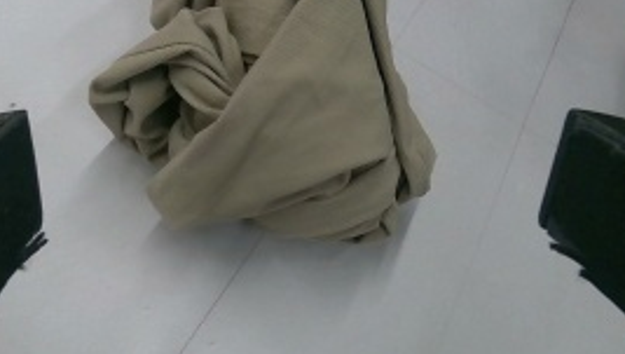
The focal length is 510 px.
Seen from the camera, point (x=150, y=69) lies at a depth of 19cm.
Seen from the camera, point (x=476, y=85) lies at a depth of 33cm.
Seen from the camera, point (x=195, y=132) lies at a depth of 19cm.
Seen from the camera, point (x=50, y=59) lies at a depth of 25cm.
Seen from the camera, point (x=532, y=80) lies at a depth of 35cm.
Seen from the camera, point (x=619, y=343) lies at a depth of 26cm.
